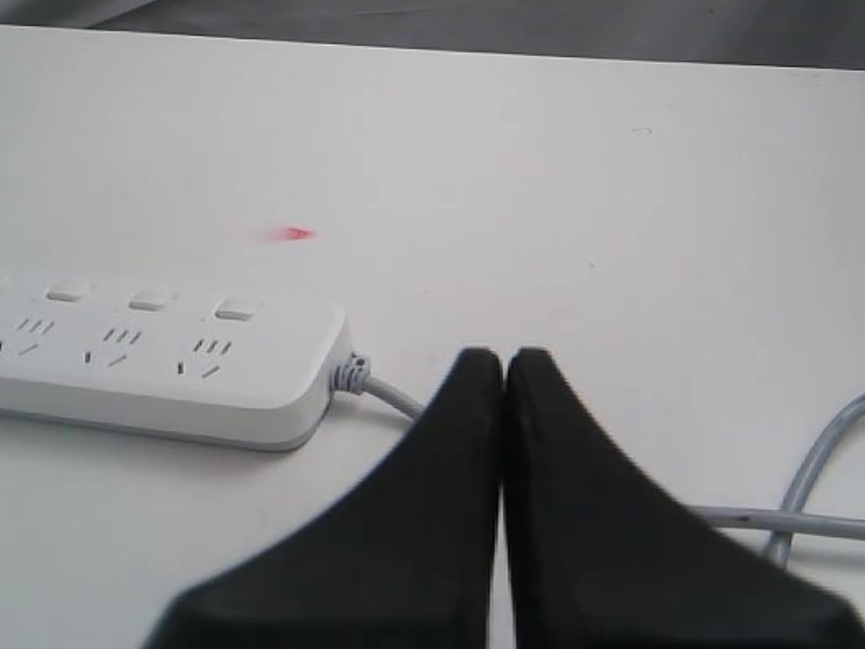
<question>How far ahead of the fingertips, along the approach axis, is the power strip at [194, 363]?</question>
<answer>20.0 centimeters</answer>
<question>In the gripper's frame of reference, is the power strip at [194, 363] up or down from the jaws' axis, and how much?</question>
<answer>down: 10.1 centimeters</answer>
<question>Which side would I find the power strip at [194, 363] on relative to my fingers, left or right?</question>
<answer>left</answer>
